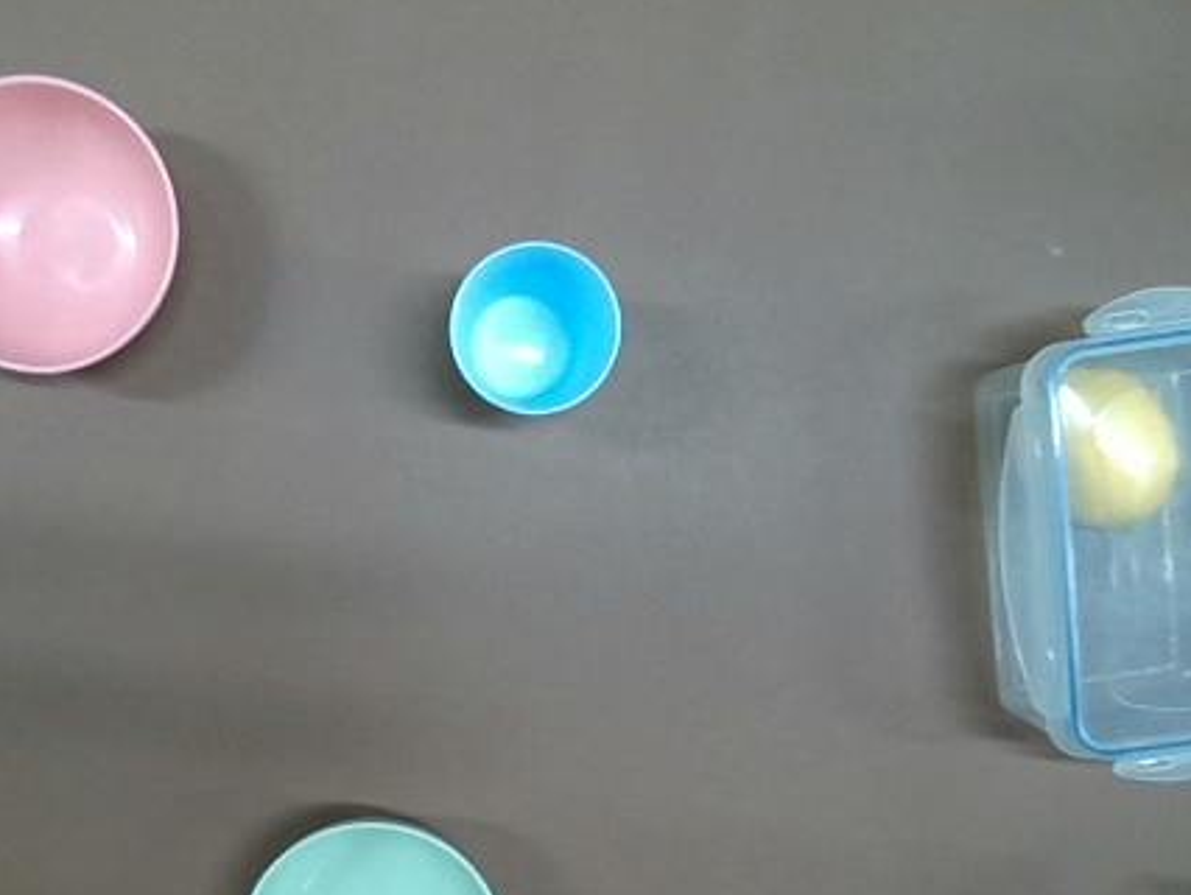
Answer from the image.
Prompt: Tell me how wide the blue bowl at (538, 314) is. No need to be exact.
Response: 0.08 metres.

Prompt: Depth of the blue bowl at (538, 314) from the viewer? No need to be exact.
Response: 0.55 metres.

